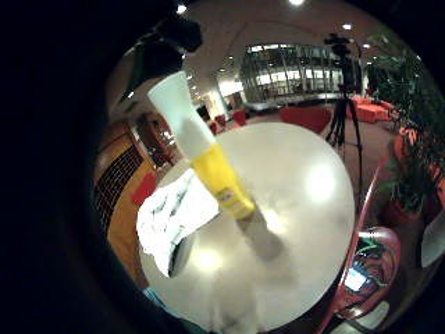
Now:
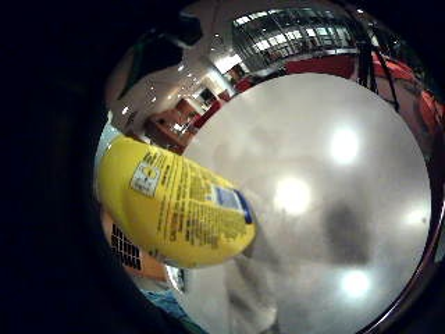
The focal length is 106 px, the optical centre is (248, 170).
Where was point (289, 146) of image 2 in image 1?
[274, 166]
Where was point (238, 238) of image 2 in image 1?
[248, 203]
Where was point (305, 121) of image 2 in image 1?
[284, 155]
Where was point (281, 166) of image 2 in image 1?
[269, 175]
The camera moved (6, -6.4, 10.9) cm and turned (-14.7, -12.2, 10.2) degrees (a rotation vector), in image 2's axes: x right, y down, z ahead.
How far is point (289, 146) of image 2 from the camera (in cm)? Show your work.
In image 1: (274, 166)
Lens distortion: small
Corrected for the turn = (274, 166) rotated by (14.7, 12.2, -10.2) degrees = (298, 129)
Disparity in y = 129 - 146 = -17 px
Pixels from centre = 129 - 170 = -41 px
Depth = (focal length · move down - pixels from centre · move ahead) / disparity = (106 · (-6.4) - (-41) · 10.9) / (-17) = (-678.4 - (-446.9)) / (-17) = -231.5 / (-17) = 13.6 cm
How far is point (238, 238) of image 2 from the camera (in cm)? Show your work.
In image 1: (248, 203)
Lens distortion: too large to triangulate
Depth by eye ≈ 9.8 cm
